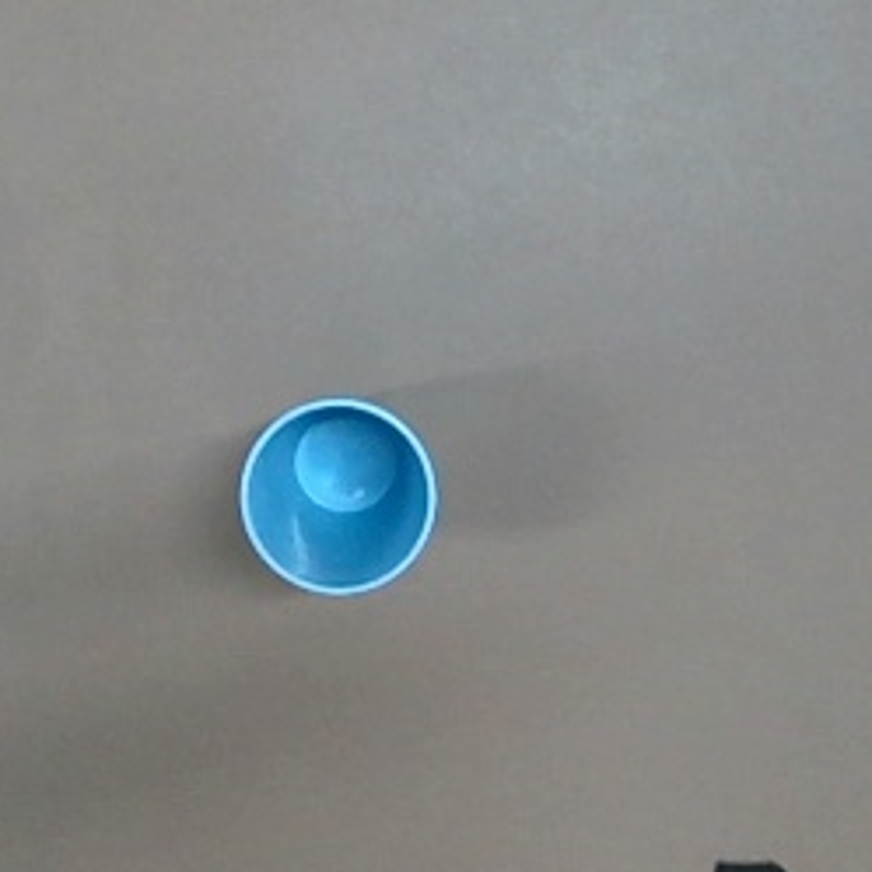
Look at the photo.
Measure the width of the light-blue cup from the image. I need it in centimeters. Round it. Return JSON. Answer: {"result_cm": 9}
